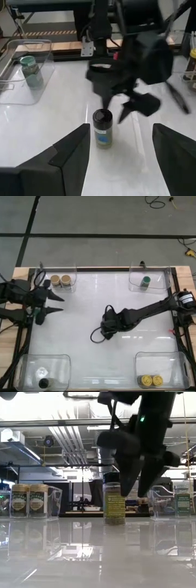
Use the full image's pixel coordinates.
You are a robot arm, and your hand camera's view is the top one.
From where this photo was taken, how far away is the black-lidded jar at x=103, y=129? The camera is 38.0 cm from the black-lidded jar at x=103, y=129.
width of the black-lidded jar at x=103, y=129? Roughly 3.8 cm.
